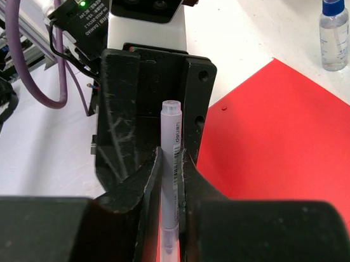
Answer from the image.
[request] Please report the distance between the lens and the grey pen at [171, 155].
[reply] It's roughly 14.1cm from the lens.
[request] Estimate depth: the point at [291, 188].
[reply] Maybe 28.3cm.
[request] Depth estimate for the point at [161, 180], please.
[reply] The depth is 14.5cm.
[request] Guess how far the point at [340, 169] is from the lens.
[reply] Maybe 26.9cm.
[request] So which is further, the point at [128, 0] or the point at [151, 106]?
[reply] The point at [151, 106].
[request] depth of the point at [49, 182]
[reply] Looks like 52.4cm.
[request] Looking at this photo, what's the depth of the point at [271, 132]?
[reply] It's roughly 32.7cm from the lens.
